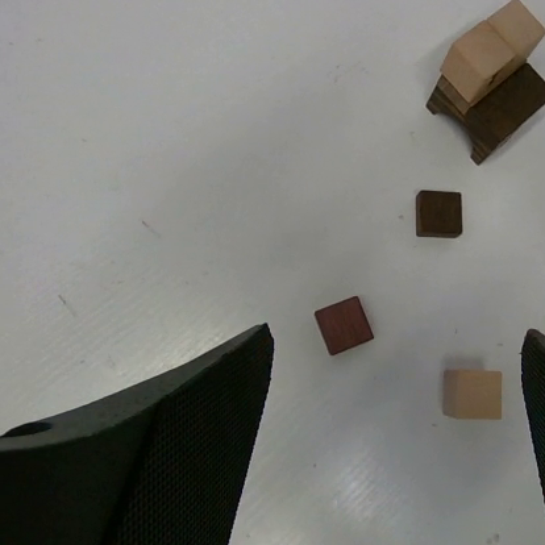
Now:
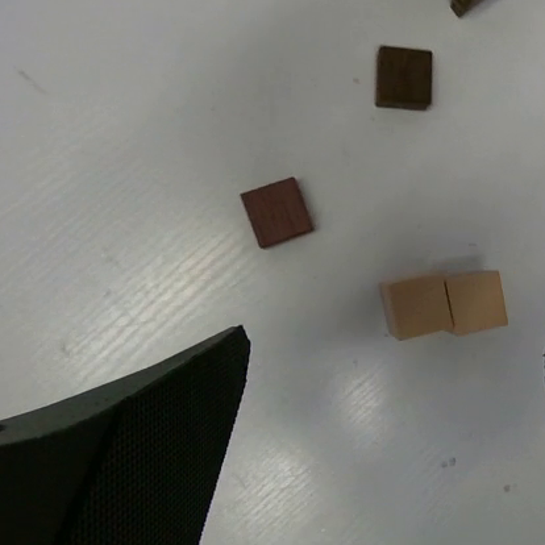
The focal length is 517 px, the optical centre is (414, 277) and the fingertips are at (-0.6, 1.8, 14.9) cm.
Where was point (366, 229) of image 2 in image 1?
[415, 336]
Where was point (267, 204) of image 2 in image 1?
[336, 319]
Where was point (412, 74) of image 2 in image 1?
[446, 210]
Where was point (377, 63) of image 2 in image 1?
[417, 203]
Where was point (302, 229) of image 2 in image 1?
[364, 338]
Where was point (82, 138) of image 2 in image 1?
[187, 271]
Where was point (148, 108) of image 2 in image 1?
[240, 246]
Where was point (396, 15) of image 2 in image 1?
[430, 165]
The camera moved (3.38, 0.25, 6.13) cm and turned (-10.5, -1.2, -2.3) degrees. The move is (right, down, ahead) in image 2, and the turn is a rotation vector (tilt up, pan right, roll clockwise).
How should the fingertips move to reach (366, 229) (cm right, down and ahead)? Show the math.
Same point in image 1: (415, 336)
Lens distortion: small
Corrected for the turn = (415, 336) rotated by (10.5, 1.2, 2.3) degrees = (425, 241)
Parallax in x = 425 - 366 = 59 px
Pixels from centre = 425 - 414 = 11 px
Depth = (focal length × move right - pixels from centre × move ahead) / parallax = (517 × 3.38 - 11 × 6.13) / 59 = (1747.46 - 67.43) / 59 = 1680.03 / 59 = 28.5 cm
Right of the camera = (x - centre x) × depth / focal length = (366 - 414) × 28.5 / 517 = -2.6 cm
Down from the camera = (y - centre y) × depth / focal length = (229 - 277) × 28.5 / 517 = -2.6 cm
From the fingertips = (right, down, depth) - fingertips = (-2.6, -2.6, 28.5) - (-0.6, 1.8, 14.9) = (-2.0, -4.4, 13.6) cm
Is that point where the fingertips would close? no
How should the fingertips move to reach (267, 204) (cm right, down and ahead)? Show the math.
Same point in image 1: (336, 319)
Lens distortion: small
Corrected for the turn = (336, 319) rotated by (10.5, 1.2, 2.3) degrees = (347, 221)
Parallax in x = 347 - 267 = 80 px
Pixels from centre = 347 - 414 = -67 px
Depth = (focal length × move right - pixels from centre × move ahead) / parallax = (517 × 3.38 - (-67) × 6.13) / 80 = (1747.46 - (-410.71)) / 80 = 2158.17 / 80 = 27.0 cm
Right of the camera = (x - centre x) × depth / focal length = (267 - 414) × 27.0 / 517 = -7.7 cm
Down from the camera = (y - centre y) × depth / focal length = (204 - 277) × 27.0 / 517 = -3.8 cm
From the fingertips = (right, down, depth) - fingertips = (-7.7, -3.8, 27.0) - (-0.6, 1.8, 14.9) = (-7.1, -5.6, 12.1) cm
Is that point where the fingertips would close? no
